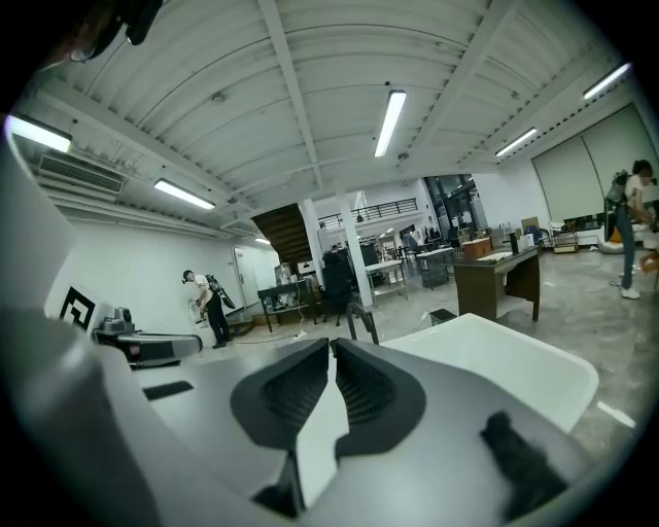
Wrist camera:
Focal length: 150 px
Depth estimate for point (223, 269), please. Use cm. 411.7 centimeters
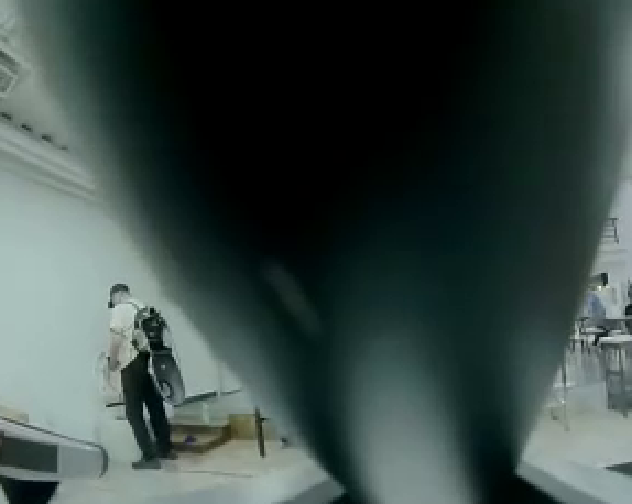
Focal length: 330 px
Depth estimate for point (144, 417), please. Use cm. 306.8 centimeters
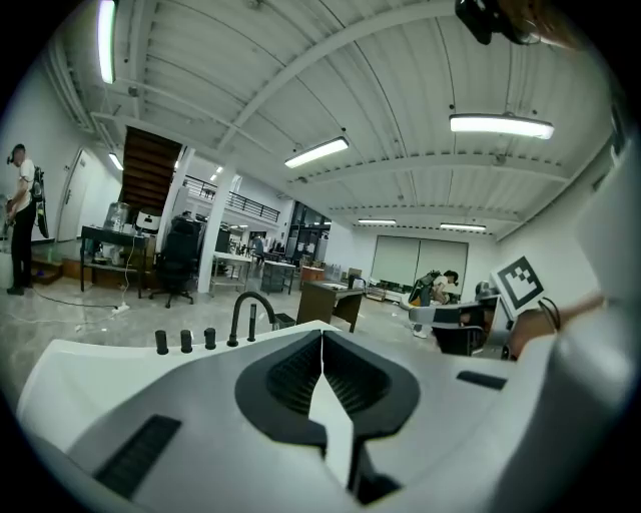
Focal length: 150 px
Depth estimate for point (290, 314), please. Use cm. 268.4 centimeters
